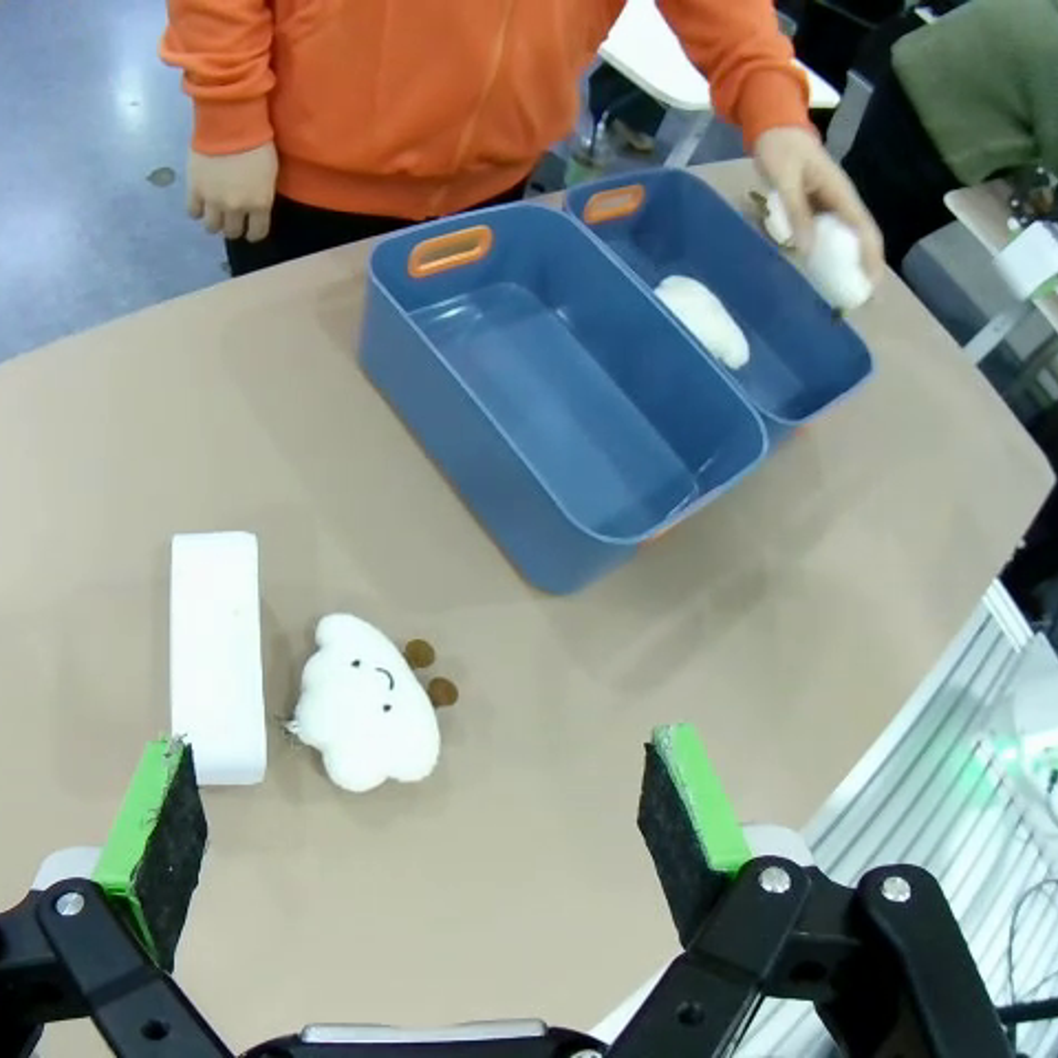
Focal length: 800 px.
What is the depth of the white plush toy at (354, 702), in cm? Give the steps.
Real size ≈ 9.3 cm
Opposite edges: (312, 656), (422, 778)
Size in the image = √((422 - 312)² + (778 - 656)²) = 164 px
Depth = focal length × real size / size in the image = 800 × 9.3 / 164 = 45.4 cm
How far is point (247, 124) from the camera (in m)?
0.575
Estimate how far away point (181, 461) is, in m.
0.530
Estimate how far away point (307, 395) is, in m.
0.578
